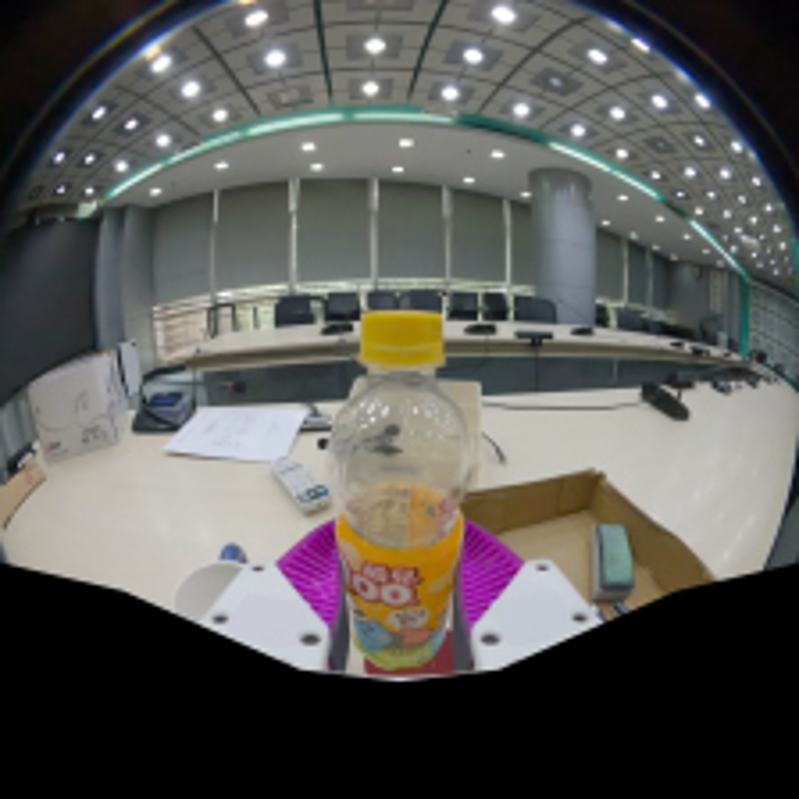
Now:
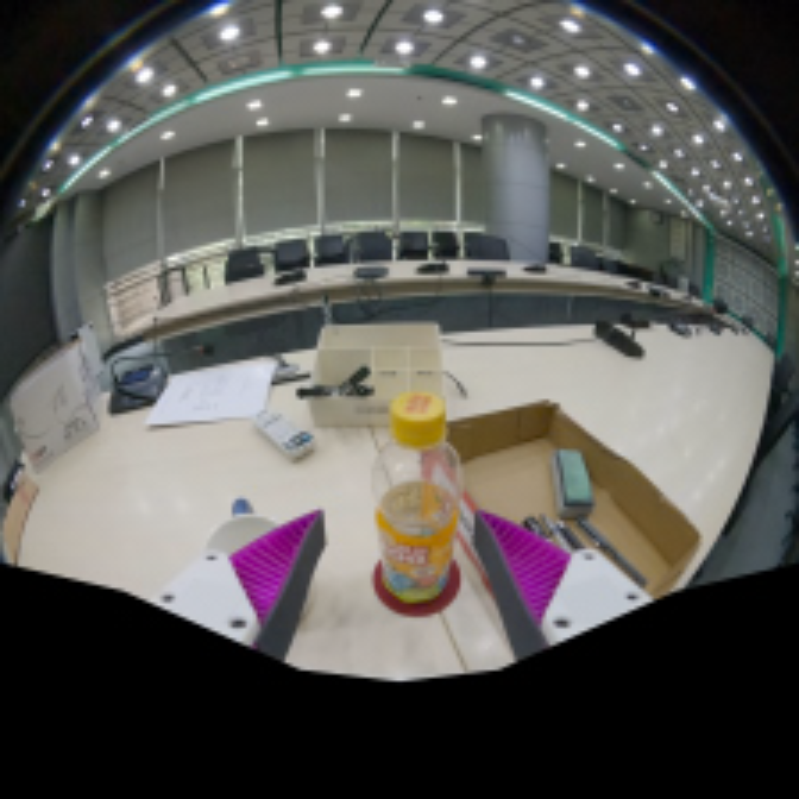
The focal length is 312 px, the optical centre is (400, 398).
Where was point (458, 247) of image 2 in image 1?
[507, 310]
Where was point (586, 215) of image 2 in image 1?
[631, 275]
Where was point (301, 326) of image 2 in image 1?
[344, 378]
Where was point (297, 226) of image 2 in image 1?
[351, 279]
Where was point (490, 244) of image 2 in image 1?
[539, 306]
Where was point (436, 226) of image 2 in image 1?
[487, 287]
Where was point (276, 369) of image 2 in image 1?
[307, 416]
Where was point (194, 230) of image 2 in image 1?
[247, 269]
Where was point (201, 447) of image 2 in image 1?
[214, 483]
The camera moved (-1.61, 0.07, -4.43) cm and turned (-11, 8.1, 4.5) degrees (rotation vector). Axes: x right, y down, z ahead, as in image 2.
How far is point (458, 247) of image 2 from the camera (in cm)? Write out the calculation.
Match in image 1: (507, 310)
Lens distortion: too large to triangulate
Depth ≈ 548.1 cm
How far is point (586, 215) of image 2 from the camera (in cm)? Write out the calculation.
Match in image 1: (631, 275)
Lens distortion: too large to triangulate
Depth ≈ 646.3 cm
